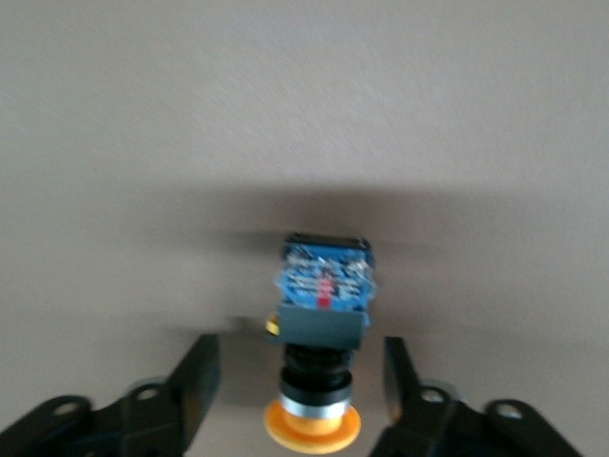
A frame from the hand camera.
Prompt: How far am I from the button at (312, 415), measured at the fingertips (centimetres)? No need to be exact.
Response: 2 cm

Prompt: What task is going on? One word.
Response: Grasping

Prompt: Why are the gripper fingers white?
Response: The gripper fingers are black, not white.

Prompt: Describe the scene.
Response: Two black gripper fingers reach in from the bottom corners, on either side of a small device. The device has a blue section with white and red details, a black and silver middle, and a round yellow-orange end. Behind it is a plain light grey surface with a soft shadow.

